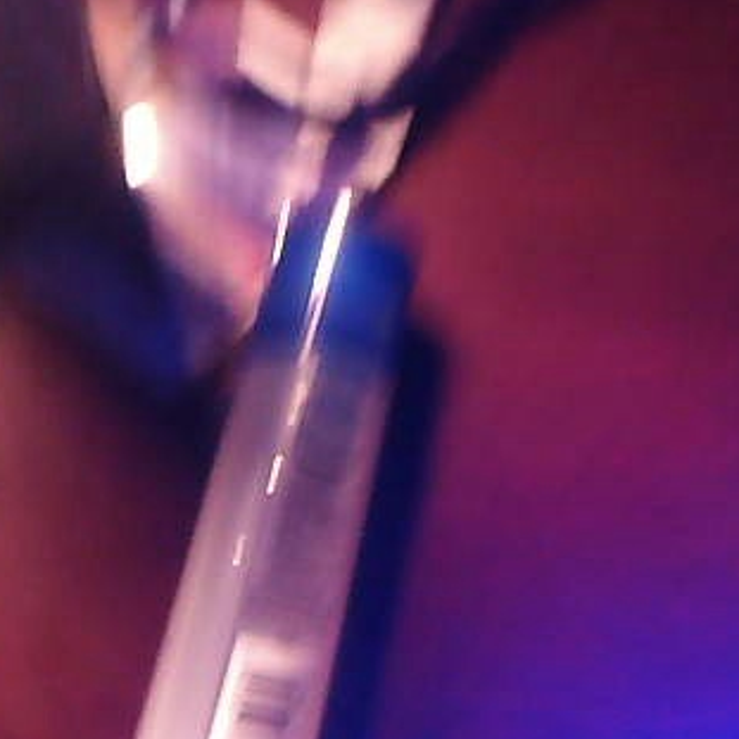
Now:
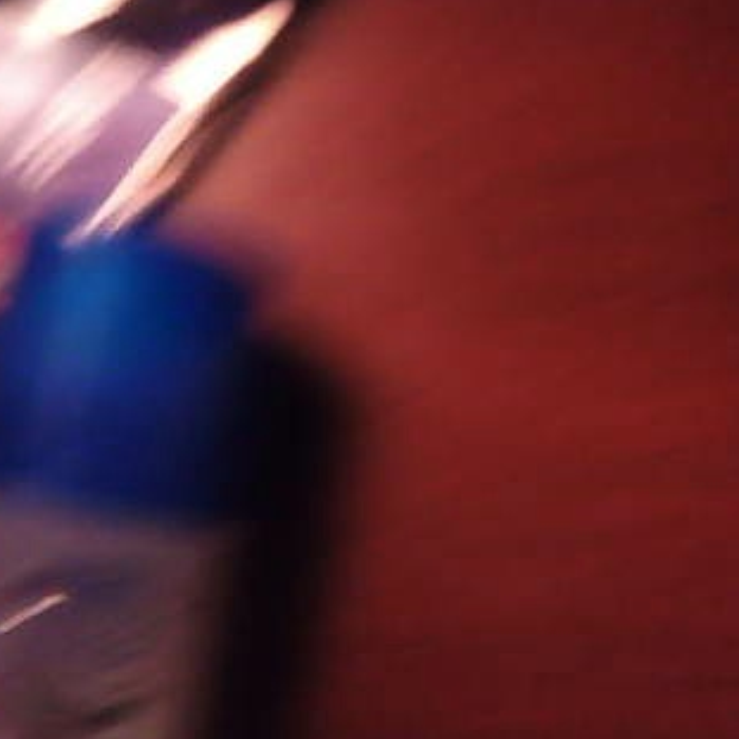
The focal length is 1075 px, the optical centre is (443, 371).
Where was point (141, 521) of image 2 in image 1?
[354, 376]
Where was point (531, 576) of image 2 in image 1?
[535, 459]
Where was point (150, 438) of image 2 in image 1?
[358, 337]
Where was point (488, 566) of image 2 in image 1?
[510, 453]
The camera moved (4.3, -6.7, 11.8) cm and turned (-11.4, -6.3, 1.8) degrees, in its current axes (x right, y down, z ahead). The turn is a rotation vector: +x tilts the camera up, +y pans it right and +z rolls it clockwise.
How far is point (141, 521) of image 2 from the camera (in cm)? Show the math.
In image 1: (354, 376)
Lens distortion: small
Without the rotation = (354, 376) rotated by (11.4, 6.3, -1.8) degrees = (469, 161)
Disparity in y = 161 - 521 = -360 px
Pixels from centre = 161 - 371 = -210 px
Depth = (focal length * move down - pixels from centre * move ahead) / disparity = (1075 * (-6.7) - (-210) * 11.8) / (-360) = (-7202.5 - (-2478)) / (-360) = -4724.5 / (-360) = 13.1 cm
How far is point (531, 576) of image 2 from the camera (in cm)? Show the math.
In image 1: (535, 459)
Lens distortion: small
Without the rotation = (535, 459) rotated by (11.4, 6.3, -1.8) degrees = (656, 239)
Disparity in y = 239 - 576 = -337 px
Pixels from centre = 239 - 371 = -132 px
Depth = (focal length * move down - pixels from centre * move ahead) / disparity = (1075 * (-6.7) - (-132) * 11.8) / (-337) = (-7202.5 - (-1557.6)) / (-337) = -5644.9 / (-337) = 16.8 cm
